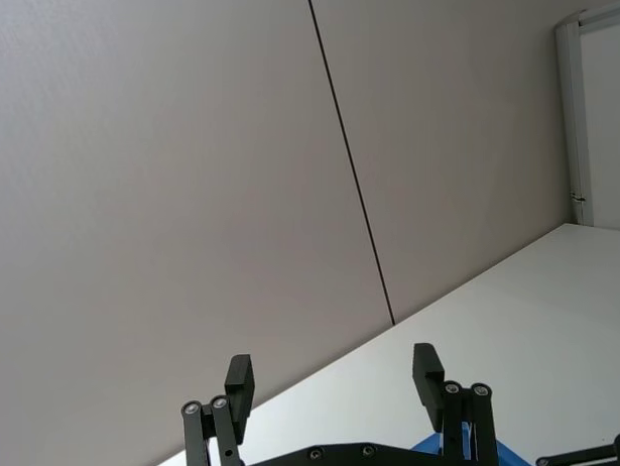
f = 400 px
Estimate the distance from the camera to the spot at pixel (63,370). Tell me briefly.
The depth of the spot at pixel (63,370) is 432 mm.

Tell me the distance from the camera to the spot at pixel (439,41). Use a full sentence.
Looking through the camera, the spot at pixel (439,41) is about 570 mm away.

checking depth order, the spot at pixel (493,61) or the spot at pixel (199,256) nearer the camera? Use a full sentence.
Comparing the spot at pixel (493,61) with the spot at pixel (199,256), the nearer to the camera is the spot at pixel (199,256).

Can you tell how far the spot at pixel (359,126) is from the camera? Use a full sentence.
The spot at pixel (359,126) appears at a camera distance of 538 mm.

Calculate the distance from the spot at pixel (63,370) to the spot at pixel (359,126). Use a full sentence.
The distance separating the spot at pixel (63,370) and the spot at pixel (359,126) is roughly 459 mm.

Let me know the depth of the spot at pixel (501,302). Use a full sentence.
The distance from the camera to the spot at pixel (501,302) is 590 mm.

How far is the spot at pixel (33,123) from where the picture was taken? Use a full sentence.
The spot at pixel (33,123) lies at roughly 384 mm from the camera.

